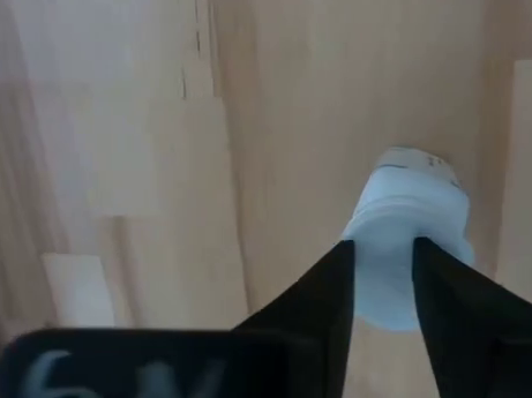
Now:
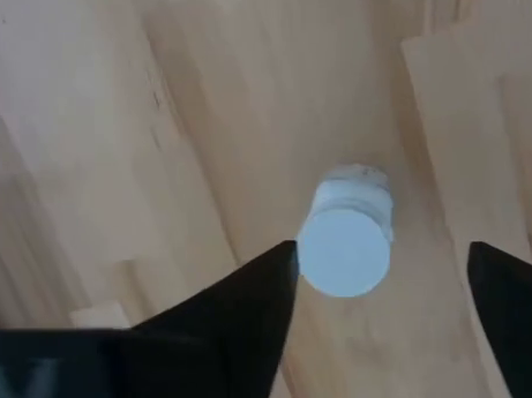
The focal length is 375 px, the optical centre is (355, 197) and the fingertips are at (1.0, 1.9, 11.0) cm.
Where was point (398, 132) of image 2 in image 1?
[479, 141]
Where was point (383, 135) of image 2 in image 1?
[459, 139]
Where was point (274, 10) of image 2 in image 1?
out of view
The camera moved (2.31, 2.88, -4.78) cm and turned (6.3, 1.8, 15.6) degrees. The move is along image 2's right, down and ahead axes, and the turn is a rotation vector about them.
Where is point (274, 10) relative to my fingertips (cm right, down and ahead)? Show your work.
In image 1: out of view, so can't triangulate
Estimated depth ≈ 21.1 cm
Right of the camera = (x − centre x) × depth ÷ focal length = (274 − 355) × 21.1 ÷ 375 = -4.6 cm
Down from the camera = (y − centre y) × depth ÷ focal length = (10 − 197) × 21.1 ÷ 375 = -10.5 cm
Offset = (right, down, depth) − fingertips = (-4.6, -10.5, 21.1) − (1.0, 1.9, 11.0) = (-5.6, -12.4, 10.1) cm
Between the fingers? no
